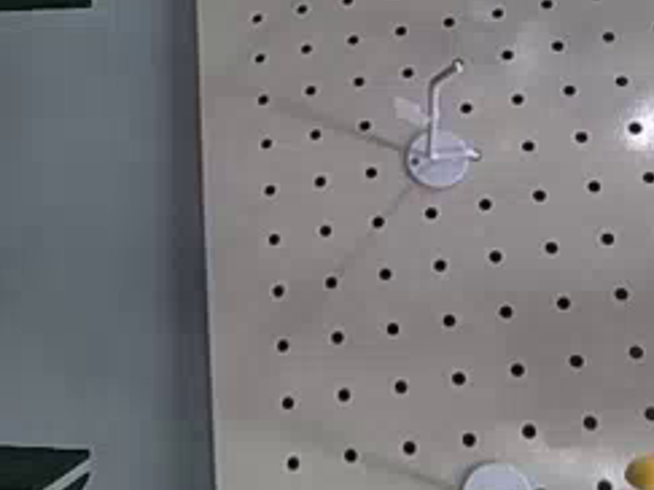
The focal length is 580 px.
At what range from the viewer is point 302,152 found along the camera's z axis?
13.12 inches

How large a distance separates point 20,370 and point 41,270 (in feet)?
0.200

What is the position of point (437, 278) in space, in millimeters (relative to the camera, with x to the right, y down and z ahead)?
(58, 17, 299)

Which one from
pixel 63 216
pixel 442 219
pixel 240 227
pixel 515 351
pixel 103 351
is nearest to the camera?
pixel 515 351

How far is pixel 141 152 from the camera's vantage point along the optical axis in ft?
1.274

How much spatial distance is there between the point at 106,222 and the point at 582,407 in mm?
297

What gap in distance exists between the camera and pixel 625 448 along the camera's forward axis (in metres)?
0.261

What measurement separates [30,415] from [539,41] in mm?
366

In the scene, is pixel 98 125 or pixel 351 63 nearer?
pixel 351 63

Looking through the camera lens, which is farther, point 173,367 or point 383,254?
point 173,367

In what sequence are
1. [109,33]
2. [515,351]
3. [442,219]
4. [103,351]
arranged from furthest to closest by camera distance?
[109,33], [103,351], [442,219], [515,351]

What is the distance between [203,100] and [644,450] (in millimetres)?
303

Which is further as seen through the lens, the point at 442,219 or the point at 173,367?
the point at 173,367

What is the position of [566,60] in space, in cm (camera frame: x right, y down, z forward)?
(13.5, -10.4, 31.4)

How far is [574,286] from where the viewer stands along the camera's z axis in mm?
284

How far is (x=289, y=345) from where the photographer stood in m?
0.306

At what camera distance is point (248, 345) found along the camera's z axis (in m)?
0.311

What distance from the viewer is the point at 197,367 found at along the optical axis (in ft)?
1.125

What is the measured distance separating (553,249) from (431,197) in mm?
69

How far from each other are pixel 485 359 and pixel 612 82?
16.8 centimetres

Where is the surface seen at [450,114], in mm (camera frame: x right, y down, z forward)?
(70, -74, 321)

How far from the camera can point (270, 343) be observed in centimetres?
30.9

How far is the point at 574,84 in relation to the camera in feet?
1.017
